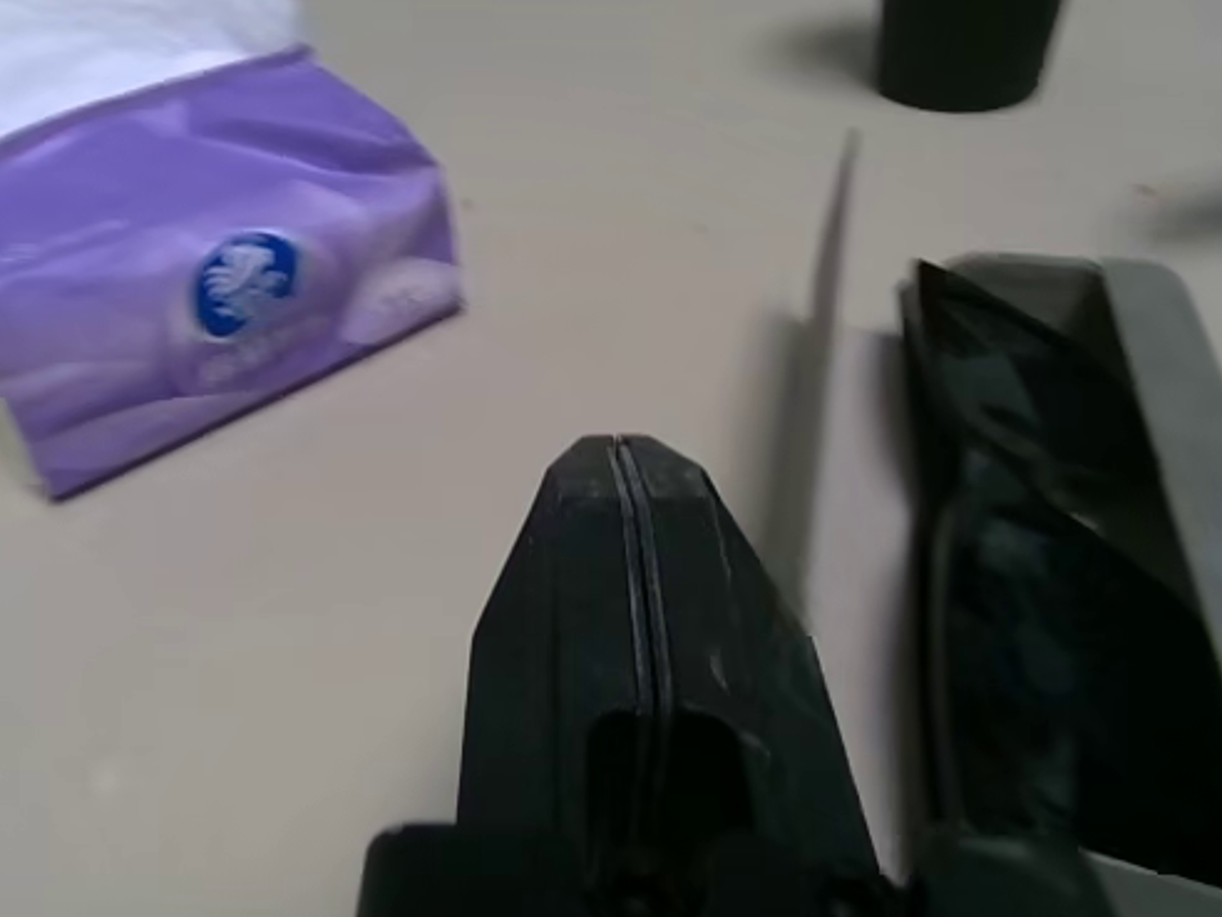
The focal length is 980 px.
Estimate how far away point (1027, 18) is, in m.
0.330
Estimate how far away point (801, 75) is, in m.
0.397
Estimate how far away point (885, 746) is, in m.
0.158
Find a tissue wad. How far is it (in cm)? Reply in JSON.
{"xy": [177, 252], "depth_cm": 21.7}
